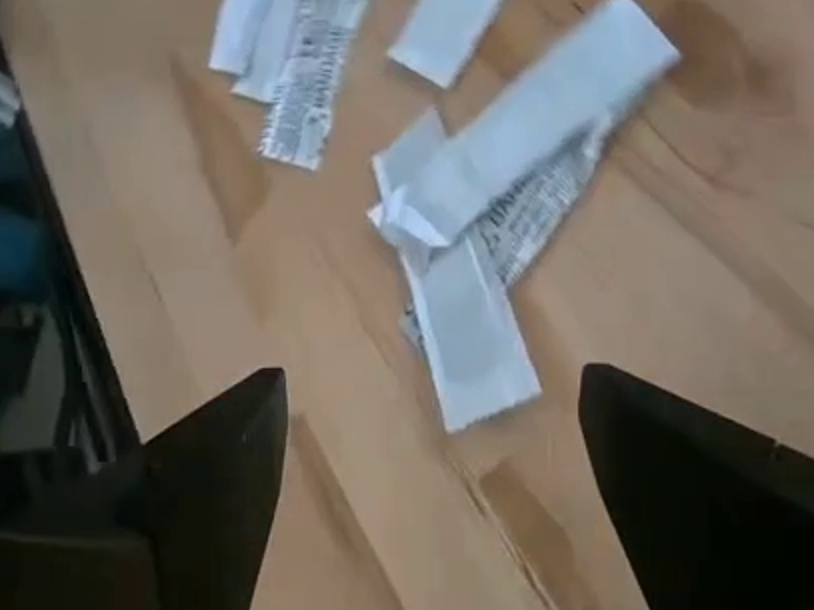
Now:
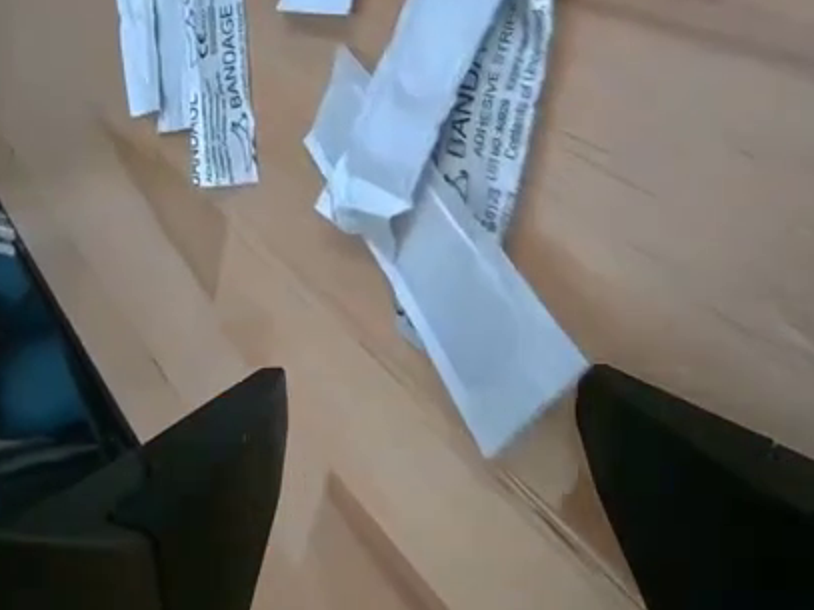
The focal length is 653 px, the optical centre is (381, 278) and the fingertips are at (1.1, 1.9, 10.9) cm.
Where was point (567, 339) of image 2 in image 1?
[533, 372]
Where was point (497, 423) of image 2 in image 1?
[465, 411]
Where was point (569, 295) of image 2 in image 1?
[540, 344]
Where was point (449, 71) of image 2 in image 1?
[511, 165]
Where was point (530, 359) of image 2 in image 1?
[504, 377]
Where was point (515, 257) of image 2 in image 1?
[513, 307]
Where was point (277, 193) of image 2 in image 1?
[331, 186]
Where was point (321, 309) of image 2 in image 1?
[337, 287]
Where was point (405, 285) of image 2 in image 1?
[422, 295]
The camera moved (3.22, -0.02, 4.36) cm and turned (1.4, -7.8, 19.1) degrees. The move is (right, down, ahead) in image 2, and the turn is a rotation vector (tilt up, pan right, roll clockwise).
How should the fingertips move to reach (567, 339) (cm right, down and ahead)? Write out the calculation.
Same point in image 1: (533, 372)
Lens distortion: small
With the camera's turn undone = (533, 372) rotated by (-1.4, 7.8, -19.1) degrees = (656, 320)
Shift in x = 656 - 567 = 89 px
Pixels from centre = 656 - 381 = 275 px
Depth = (focal length * move right - pixels from centre * move ahead) / shift = (653 * 3.22 - 275 * 4.36) / 89 = (2102.66 - 1199) / 89 = 903.66 / 89 = 10.2 cm
Right of the camera = (x - centre x) * depth / focal length = (567 - 381) * 10.2 / 653 = 2.9 cm
Down from the camera = (y - centre y) * depth / focal length = (339 - 278) * 10.2 / 653 = 1.0 cm
From the fingertips = (right, down, depth) - fingertips = (2.9, 1.0, 10.2) - (1.1, 1.9, 10.9) = (1.8, -0.9, -0.7) cm
If I closed now, would that point be between the fingertips? maybe
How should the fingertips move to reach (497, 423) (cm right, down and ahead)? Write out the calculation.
Same point in image 1: (465, 411)
Lens distortion: small
With the camera's turn undone = (465, 411) rotated by (-1.4, 7.8, -19.1) degrees = (600, 381)
Shift in x = 600 - 497 = 103 px
Pixels from centre = 600 - 381 = 219 px
Depth = (focal length * move right - pixels from centre * move ahead) / shift = (653 * 3.22 - 219 * 4.36) / 103 = (2102.66 - 954.84) / 103 = 1147.82 / 103 = 11.1 cm
Right of the camera = (x - centre x) * depth / focal length = (497 - 381) * 11.1 / 653 = 2.0 cm
Down from the camera = (y - centre y) * depth / focal length = (423 - 278) * 11.1 / 653 = 2.5 cm
From the fingertips = (right, down, depth) - fingertips = (2.0, 2.5, 11.1) - (1.1, 1.9, 10.9) = (0.9, 0.6, 0.2) cm
If I closed now, would that point be between the fingertips? yes
